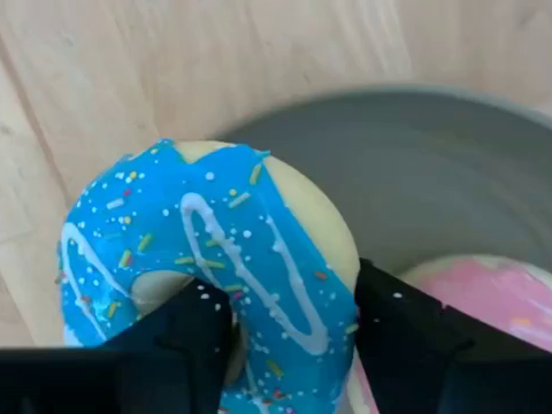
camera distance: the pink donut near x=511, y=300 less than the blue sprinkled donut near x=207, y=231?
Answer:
nope
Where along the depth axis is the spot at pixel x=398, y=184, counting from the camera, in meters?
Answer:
0.130
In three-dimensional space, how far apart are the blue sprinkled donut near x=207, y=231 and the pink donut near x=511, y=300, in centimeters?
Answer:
9.4
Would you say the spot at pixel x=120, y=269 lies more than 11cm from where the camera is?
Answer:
nope
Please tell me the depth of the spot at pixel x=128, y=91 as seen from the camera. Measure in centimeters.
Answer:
13.4
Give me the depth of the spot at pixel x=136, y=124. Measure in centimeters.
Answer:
13.6
